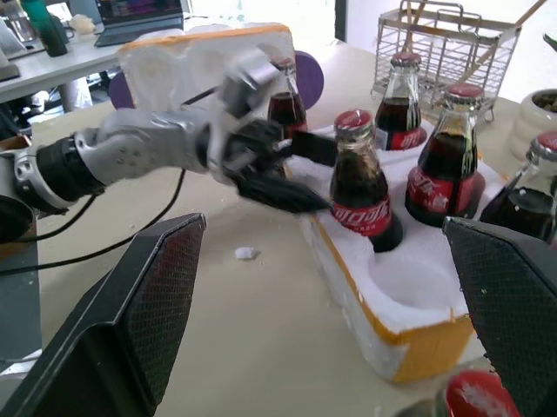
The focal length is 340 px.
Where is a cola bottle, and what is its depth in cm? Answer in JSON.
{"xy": [362, 208], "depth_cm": 27.9}
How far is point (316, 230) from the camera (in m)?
0.33
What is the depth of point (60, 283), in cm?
39.5
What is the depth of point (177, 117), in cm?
31.2
